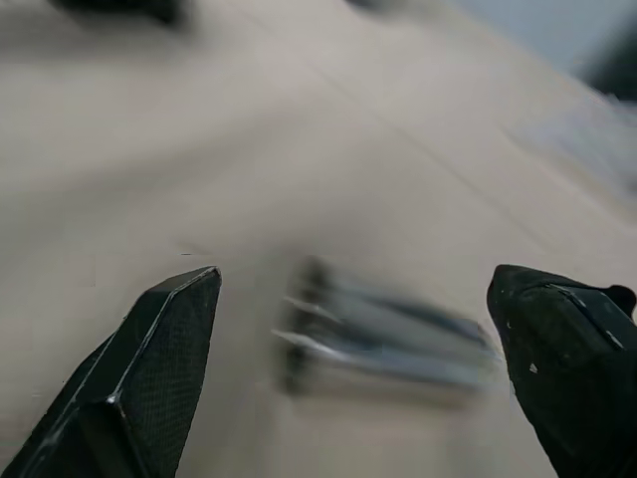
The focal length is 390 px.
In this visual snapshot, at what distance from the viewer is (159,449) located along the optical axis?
64mm

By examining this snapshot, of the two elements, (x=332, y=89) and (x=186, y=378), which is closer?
(x=186, y=378)

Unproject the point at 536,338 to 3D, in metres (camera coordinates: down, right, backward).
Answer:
(0.019, 0.042, -0.074)

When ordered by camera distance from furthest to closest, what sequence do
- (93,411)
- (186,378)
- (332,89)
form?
(332,89), (186,378), (93,411)

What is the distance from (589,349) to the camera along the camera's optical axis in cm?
6.2

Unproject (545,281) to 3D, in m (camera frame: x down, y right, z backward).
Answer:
(0.008, 0.046, -0.078)

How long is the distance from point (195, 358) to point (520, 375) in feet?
0.222

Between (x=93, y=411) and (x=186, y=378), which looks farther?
(x=186, y=378)

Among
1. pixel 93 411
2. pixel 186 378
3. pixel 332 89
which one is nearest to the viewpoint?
pixel 93 411

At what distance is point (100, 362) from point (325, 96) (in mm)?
316

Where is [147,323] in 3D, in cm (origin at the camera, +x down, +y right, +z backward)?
(1.4, -2.8, -6.6)

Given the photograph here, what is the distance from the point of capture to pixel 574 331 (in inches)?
2.56

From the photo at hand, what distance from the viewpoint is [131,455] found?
0.058m

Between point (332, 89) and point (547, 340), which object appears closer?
point (547, 340)

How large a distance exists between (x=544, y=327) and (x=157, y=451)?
0.071 metres

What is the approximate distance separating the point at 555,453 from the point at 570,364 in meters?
0.018

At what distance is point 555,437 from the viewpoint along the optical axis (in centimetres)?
7.1

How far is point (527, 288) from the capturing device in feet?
0.266

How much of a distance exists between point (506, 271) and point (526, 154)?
0.344m

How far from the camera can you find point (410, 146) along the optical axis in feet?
1.080

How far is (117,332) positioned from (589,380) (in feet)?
0.254

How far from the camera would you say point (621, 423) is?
5.7 cm

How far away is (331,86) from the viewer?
352 mm
